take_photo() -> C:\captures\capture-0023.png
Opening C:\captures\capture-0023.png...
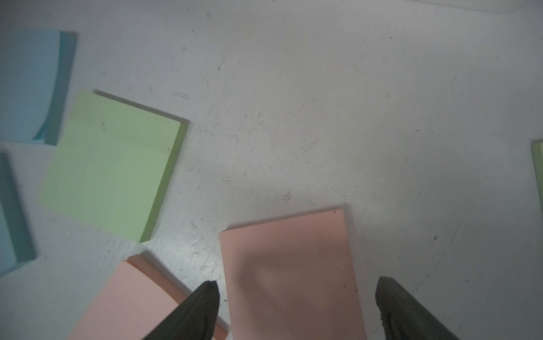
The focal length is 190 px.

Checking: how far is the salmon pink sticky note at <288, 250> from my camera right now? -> 0.114 m
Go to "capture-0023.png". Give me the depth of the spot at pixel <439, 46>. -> 0.121 m
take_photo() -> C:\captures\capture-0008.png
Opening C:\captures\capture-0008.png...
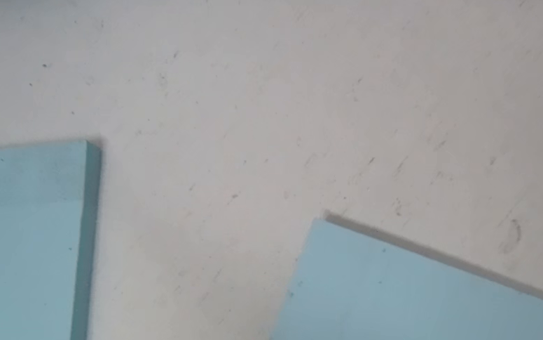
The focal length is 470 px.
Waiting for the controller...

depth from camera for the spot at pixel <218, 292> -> 0.133 m
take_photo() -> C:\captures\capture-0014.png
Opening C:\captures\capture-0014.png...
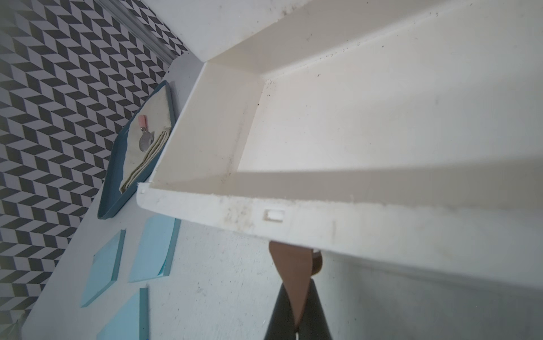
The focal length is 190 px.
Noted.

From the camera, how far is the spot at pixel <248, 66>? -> 0.174 m
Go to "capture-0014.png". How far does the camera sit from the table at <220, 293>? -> 0.157 m
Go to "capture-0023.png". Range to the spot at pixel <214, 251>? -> 0.124 m
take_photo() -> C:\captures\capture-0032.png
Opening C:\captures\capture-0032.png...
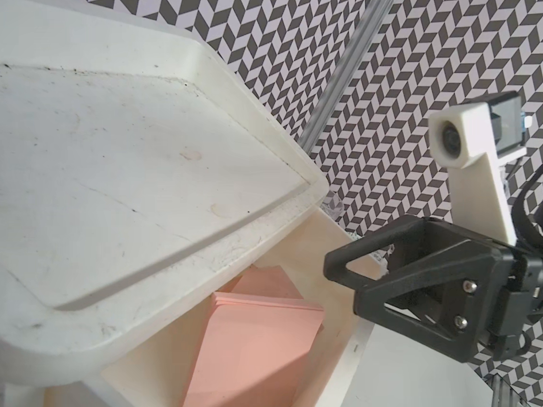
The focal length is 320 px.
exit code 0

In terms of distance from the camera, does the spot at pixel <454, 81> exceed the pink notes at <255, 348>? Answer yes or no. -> yes
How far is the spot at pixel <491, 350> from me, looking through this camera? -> 0.172 m
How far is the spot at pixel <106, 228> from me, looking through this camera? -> 0.184 m
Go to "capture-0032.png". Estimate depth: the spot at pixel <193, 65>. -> 0.365 m
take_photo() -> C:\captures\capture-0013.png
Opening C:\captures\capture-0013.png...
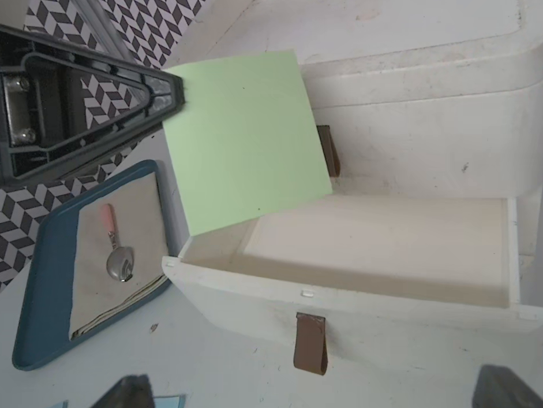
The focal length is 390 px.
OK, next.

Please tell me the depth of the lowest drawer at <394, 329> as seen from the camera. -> 0.229 m
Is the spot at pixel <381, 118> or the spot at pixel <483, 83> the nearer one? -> the spot at pixel <483, 83>
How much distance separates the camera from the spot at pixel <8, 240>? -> 0.684 m
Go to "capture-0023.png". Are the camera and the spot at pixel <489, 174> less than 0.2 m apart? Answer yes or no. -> yes
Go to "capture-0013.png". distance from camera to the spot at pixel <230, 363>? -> 0.406 m
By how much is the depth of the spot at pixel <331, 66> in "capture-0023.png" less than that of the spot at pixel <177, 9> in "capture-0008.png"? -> 0.043 m
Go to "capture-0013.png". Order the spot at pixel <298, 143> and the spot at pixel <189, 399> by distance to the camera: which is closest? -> the spot at pixel <298, 143>
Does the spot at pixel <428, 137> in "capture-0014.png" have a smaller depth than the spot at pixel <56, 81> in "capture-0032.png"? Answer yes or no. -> yes
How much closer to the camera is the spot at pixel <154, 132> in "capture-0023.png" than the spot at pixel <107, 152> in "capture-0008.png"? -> 0.030 m
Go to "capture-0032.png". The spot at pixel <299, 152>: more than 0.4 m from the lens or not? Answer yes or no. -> no
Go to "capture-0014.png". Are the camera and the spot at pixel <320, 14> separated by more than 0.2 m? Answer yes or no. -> no
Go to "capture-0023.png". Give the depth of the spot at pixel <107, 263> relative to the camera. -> 0.132 m
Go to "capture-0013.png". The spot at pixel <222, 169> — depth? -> 0.197 m
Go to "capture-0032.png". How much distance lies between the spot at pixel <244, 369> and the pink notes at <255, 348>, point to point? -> 0.015 m
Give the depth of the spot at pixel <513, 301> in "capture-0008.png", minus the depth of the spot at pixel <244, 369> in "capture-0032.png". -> -0.127 m
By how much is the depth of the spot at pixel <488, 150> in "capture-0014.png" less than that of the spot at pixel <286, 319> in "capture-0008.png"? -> 0.040 m
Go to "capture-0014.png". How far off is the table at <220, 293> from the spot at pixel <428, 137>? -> 0.178 m
